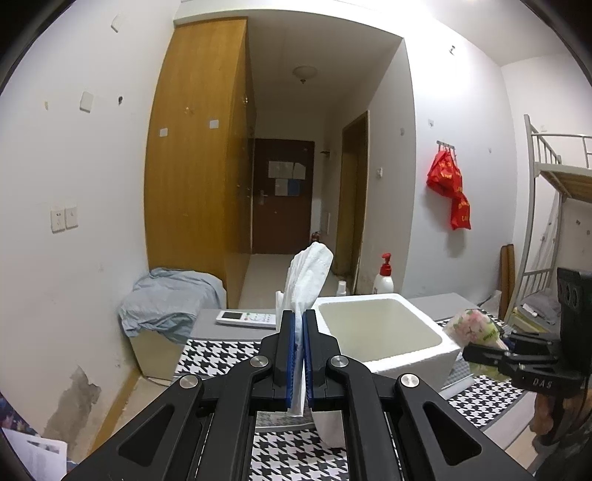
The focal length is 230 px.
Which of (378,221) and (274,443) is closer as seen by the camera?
(274,443)

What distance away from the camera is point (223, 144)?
1.259 m

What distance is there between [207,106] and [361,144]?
5.699 feet

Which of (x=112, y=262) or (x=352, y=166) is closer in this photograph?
(x=112, y=262)

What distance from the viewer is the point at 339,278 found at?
3054 millimetres

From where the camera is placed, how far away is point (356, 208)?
263.4 cm

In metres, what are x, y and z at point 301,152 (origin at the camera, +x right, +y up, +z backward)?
(0.072, 1.849, -3.700)

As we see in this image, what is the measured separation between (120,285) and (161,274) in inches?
14.14

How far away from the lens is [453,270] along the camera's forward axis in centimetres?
162.3

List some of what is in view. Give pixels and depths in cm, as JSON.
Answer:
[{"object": "white remote", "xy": [246, 318], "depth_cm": 55.3}, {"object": "white tissue", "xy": [309, 276], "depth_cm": 14.3}, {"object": "cloth-covered box", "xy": [167, 315], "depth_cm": 97.8}, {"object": "white foam box", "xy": [385, 335], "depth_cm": 36.6}, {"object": "bag", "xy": [472, 328], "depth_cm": 16.2}]

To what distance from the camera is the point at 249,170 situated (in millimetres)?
3060

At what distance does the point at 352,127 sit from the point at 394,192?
4.260 feet

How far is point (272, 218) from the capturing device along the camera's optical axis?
12.969 feet

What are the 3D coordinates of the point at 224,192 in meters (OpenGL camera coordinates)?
(-0.464, 0.413, -1.345)

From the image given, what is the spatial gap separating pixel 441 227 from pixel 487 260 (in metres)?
0.826

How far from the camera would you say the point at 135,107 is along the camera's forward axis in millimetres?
890

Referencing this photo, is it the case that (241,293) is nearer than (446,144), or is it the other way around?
(446,144)

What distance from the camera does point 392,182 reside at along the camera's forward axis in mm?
1684
